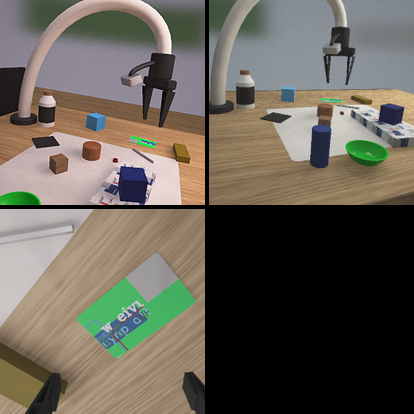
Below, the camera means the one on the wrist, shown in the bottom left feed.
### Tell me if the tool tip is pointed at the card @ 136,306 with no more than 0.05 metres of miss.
yes

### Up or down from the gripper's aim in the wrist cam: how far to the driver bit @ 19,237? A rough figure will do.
0.08 metres up

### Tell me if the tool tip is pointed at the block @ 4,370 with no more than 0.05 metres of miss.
no

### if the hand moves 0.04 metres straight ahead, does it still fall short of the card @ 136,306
yes

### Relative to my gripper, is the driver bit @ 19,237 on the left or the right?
left

